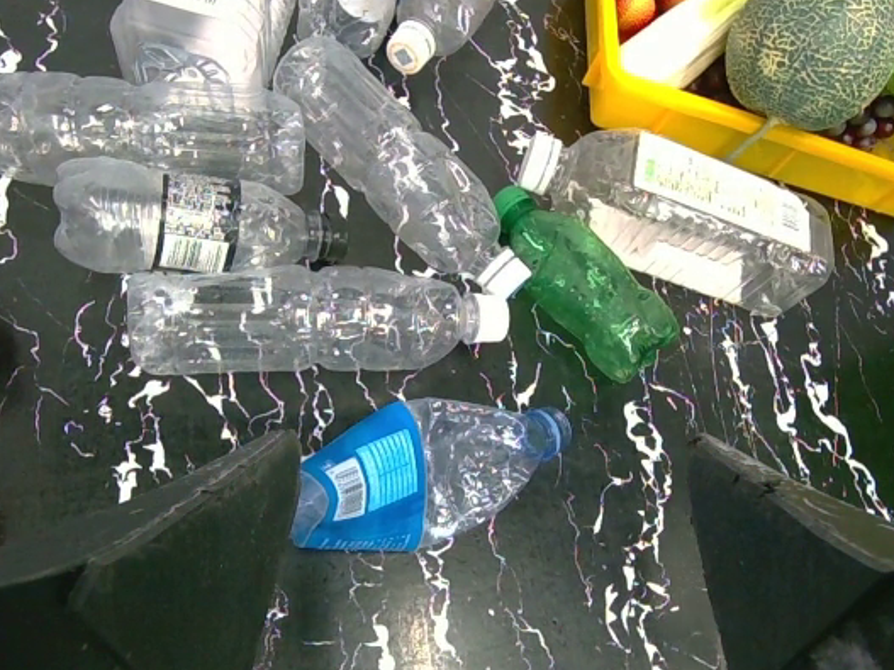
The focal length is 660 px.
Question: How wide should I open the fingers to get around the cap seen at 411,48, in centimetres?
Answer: 3.1 cm

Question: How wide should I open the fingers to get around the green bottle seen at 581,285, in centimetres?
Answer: 6.0 cm

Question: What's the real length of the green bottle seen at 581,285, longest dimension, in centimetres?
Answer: 15.8 cm

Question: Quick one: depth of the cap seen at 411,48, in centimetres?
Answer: 47.9 cm

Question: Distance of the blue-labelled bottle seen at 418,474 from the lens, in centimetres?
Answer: 34.5 cm

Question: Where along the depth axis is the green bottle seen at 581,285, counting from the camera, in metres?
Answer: 0.434 m

